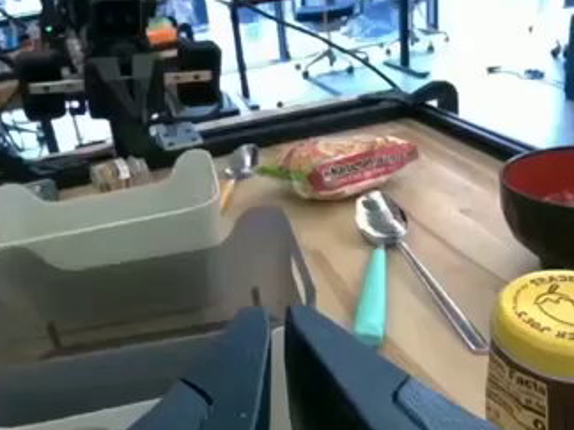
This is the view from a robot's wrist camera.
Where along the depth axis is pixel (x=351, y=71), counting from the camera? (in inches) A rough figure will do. 183 inches
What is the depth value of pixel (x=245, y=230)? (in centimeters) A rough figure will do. 38 centimeters
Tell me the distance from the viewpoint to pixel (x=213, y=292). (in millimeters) 413 millimeters
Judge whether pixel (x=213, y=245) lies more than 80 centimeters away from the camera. No
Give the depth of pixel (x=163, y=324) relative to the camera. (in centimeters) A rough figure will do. 40 centimeters
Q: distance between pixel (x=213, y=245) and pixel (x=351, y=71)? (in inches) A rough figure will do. 174 inches
